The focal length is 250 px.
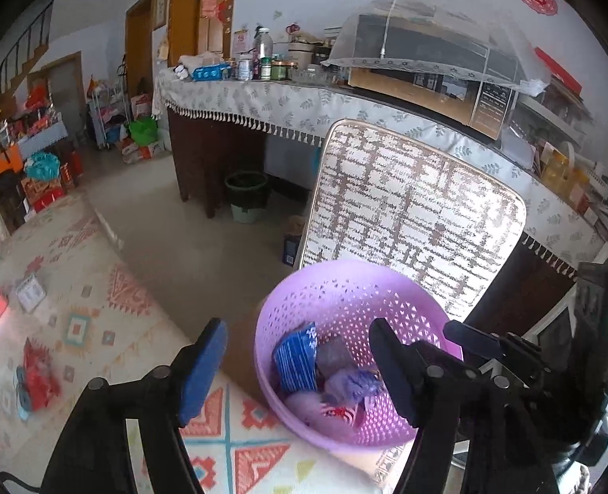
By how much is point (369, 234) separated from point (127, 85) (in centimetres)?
400.1

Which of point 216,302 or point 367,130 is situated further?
point 216,302

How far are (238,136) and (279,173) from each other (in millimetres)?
446

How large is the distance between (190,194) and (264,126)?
960 mm

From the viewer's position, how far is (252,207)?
1.43 metres

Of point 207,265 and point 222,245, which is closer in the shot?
point 207,265

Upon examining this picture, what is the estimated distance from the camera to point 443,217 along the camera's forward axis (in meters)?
0.38

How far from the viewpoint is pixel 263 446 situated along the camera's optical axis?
14.7cm

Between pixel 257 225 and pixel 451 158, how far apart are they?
4.273ft

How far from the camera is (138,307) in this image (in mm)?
226

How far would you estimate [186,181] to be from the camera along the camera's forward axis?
1520 millimetres

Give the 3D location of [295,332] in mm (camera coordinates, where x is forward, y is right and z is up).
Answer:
(316, -11, -115)

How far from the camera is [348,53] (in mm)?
615

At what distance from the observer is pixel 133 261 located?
1232mm

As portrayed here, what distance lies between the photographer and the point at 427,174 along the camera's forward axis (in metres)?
0.38

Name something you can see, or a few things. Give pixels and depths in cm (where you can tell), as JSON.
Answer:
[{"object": "paper card", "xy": [30, 293]}, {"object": "purple perforated basket", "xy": [340, 295], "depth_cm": 31.9}, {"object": "green bin", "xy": [247, 196], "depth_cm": 135.1}, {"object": "long counter", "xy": [300, 102], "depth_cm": 74.4}, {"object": "patterned cloth", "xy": [100, 310], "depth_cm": 21.1}, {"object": "blue packet", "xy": [296, 361], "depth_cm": 31.1}]

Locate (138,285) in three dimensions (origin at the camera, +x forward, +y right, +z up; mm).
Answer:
(247, -200, -45)

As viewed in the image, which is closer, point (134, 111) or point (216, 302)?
point (216, 302)
